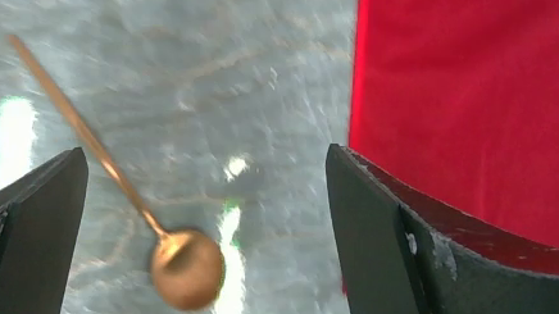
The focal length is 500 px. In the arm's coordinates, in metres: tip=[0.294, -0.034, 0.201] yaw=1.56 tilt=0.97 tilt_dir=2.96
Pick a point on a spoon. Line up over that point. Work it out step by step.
Spoon: at (187, 262)
Going straight down, the gripper lands at: (142, 145)
Offset right in the picture ~ 0.028 m
Offset up in the picture ~ -0.074 m
Picture right, in the arm's axes = (cos(yaw), sin(yaw)) = (cos(1.56), sin(1.56)) = (0.011, 1.000)
Picture up, in the arm's axes = (-sin(yaw), cos(yaw)) = (-1.000, 0.011)
Move = offset right * picture right + offset up * picture up = 0.028 * (0.011, 1.000) + (-0.074) * (-1.000, 0.011) = (0.074, 0.027) m
Target = tip + move = (0.294, -0.034) + (0.074, 0.027) = (0.368, -0.007) m
Distance to move = sqrt(0.074**2 + 0.027**2) = 0.079 m
Lined up already (within 0.02 m)? 0.079 >= 0.02, so no
